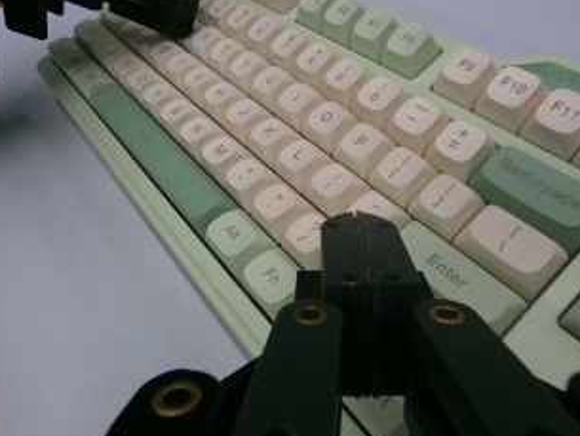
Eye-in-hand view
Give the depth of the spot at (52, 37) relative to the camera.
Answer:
I'd estimate 32.8 cm.
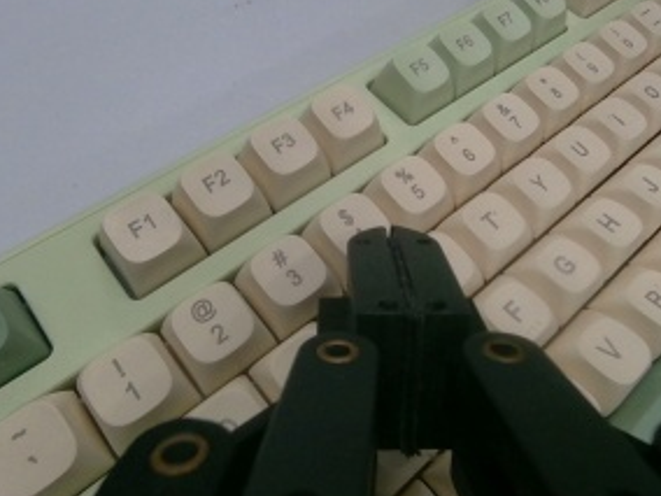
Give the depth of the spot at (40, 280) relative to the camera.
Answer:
I'd estimate 11.1 cm.
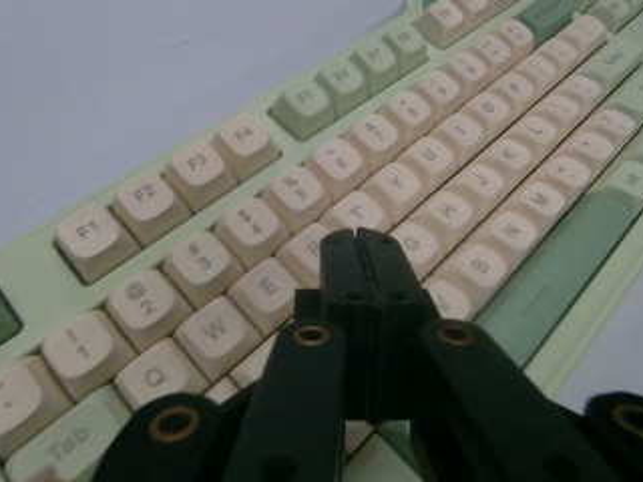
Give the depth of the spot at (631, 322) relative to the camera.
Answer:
I'd estimate 16.1 cm.
